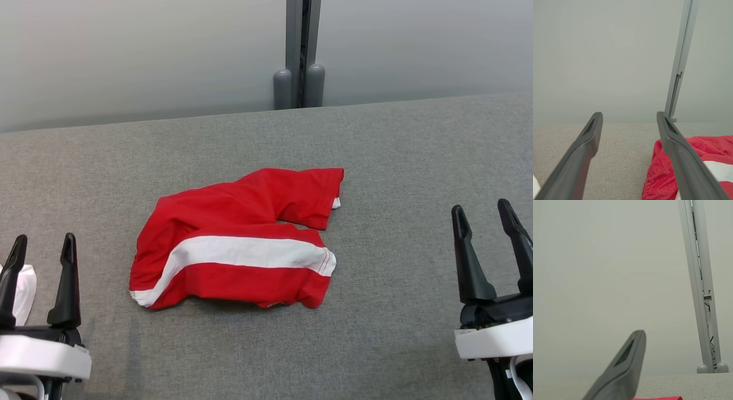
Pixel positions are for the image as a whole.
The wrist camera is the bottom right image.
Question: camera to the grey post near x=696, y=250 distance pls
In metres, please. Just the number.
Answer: 0.652

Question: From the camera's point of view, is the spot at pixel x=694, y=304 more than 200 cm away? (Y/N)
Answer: N.

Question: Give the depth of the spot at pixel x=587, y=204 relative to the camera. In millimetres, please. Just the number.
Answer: 744

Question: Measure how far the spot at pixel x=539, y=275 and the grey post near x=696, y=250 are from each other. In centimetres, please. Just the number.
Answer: 55.3

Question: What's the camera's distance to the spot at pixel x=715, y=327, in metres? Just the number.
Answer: 0.677

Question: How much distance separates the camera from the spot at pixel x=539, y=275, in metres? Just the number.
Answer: 0.866

